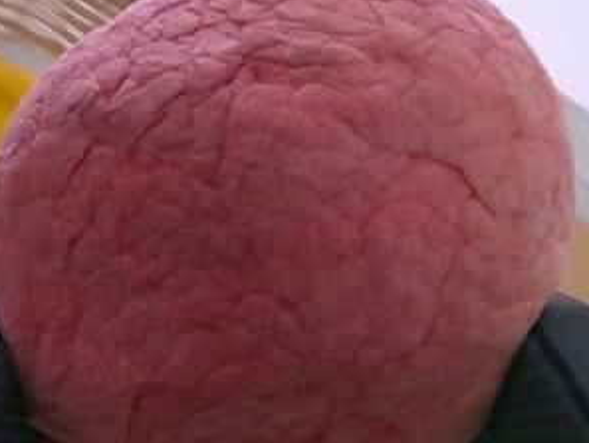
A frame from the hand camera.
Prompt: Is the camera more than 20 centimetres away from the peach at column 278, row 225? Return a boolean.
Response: false

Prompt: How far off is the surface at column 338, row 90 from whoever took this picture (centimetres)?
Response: approx. 7.1 centimetres

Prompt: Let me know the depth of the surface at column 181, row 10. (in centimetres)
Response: approx. 7.8 centimetres

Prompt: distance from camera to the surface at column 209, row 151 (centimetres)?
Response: approx. 6.8 centimetres

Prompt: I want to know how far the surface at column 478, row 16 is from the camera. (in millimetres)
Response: approx. 82 millimetres

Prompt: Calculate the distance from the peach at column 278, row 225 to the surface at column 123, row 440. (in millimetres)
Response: approx. 24 millimetres

